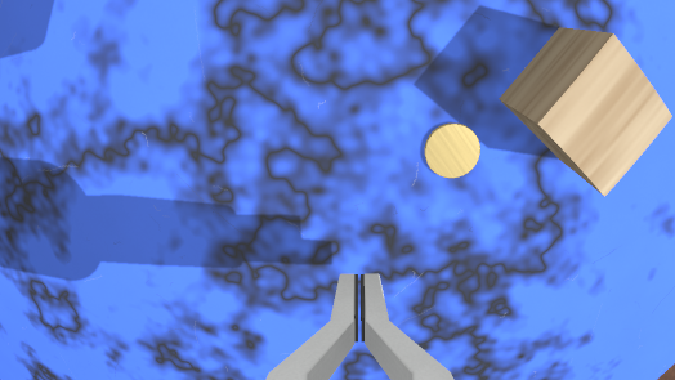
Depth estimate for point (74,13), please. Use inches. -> 5.1
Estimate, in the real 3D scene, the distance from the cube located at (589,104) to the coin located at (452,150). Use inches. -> 2.1
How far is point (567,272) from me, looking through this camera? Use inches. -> 6.4
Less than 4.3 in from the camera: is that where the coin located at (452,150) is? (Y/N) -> N
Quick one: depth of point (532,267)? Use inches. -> 6.4
